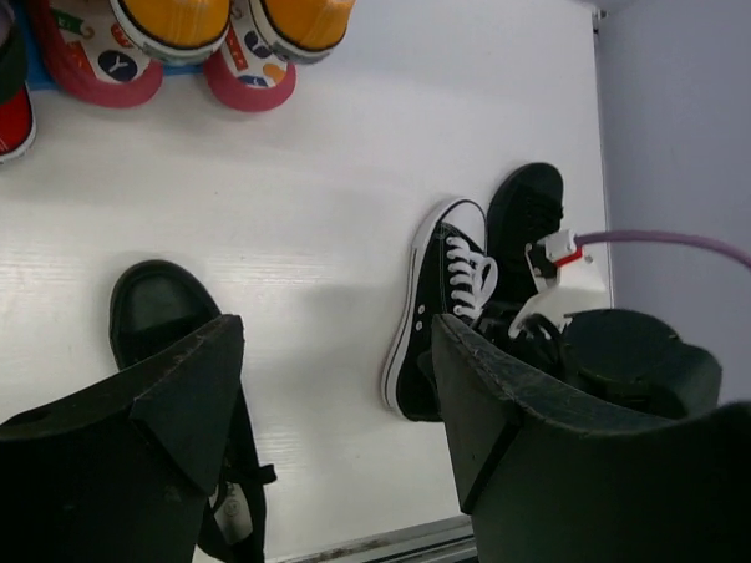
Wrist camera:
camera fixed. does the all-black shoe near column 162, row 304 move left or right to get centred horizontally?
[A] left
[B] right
[B] right
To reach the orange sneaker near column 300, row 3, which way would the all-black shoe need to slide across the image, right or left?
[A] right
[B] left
[A] right
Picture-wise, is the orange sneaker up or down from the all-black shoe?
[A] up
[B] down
[A] up
